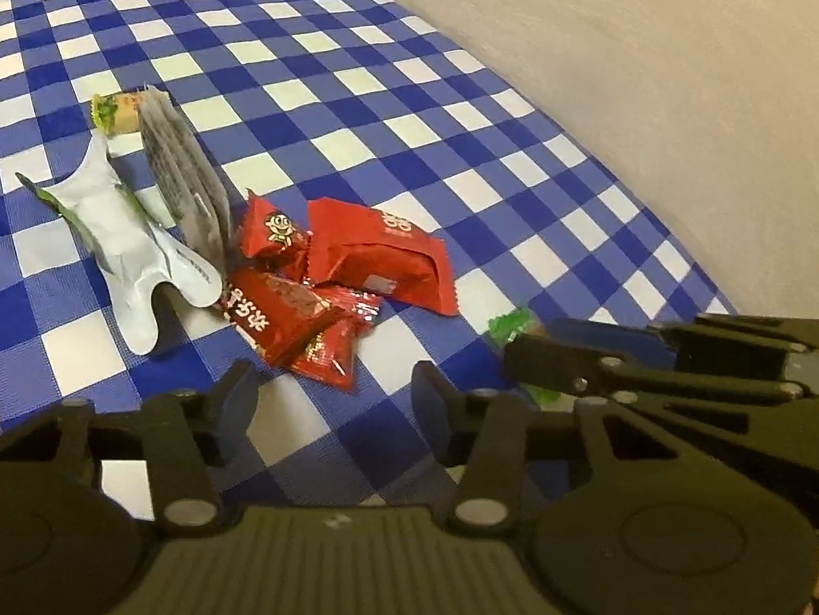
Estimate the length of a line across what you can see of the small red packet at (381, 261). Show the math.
Real size ≈ 3.4 cm
Opposite edges: (374, 291), (393, 215)
Size in the image = sqrt((393 - 374)^2 + (291 - 215)^2) = 78 px
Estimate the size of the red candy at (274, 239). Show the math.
Real size ≈ 3.1 cm
Opposite edges: (242, 220), (306, 258)
Size in the image = sqrt((306 - 242)^2 + (258 - 220)^2) = 74 px
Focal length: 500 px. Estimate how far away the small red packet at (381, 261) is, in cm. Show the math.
Depth = focal length * real size / size in the image = 500 * 3.4 / 78 = 21.8 cm
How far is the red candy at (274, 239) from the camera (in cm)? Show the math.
Depth = focal length * real size / size in the image = 500 * 3.1 / 74 = 20.9 cm
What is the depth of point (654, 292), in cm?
26.2
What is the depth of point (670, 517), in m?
0.049
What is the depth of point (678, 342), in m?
0.155
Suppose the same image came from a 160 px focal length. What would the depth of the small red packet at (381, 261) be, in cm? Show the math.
Depth = focal length * real size / size in the image = 160 * 3.4 / 78 = 7.0 cm
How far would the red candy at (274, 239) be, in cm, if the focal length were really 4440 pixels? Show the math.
Depth = focal length * real size / size in the image = 4440 * 3.1 / 74 = 186.0 cm
